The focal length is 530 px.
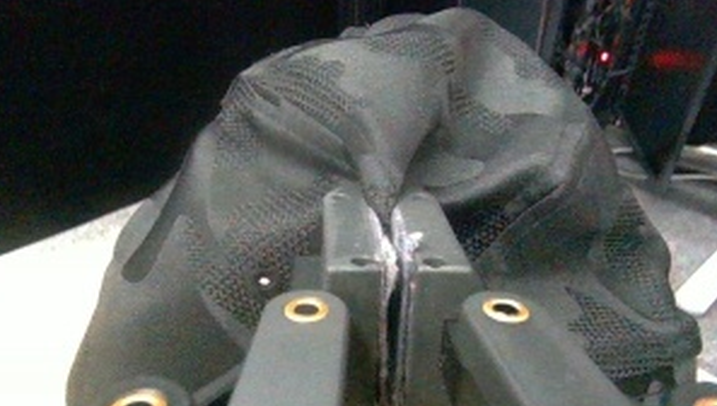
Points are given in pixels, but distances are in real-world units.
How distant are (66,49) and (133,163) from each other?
0.878ft

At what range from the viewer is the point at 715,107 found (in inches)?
72.61

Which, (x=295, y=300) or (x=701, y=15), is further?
(x=701, y=15)

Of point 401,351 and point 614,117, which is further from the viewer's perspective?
point 614,117

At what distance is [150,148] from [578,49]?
1.417m

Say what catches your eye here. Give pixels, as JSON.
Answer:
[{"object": "cap", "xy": [416, 107]}]

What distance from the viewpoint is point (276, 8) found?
1228 millimetres

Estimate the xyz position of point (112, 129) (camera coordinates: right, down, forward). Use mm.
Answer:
(-497, -149, 1025)

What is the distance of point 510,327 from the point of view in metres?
0.071

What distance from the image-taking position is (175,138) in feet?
3.755

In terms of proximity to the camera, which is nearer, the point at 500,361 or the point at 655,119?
the point at 500,361

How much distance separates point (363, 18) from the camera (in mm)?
1362

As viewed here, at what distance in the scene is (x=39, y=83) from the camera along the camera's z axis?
89.1 centimetres

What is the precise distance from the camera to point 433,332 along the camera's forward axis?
84 millimetres

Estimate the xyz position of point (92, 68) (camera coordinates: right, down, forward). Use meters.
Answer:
(-0.500, -0.253, 0.953)

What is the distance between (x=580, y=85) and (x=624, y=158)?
0.305 meters

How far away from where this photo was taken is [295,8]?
4.192 feet
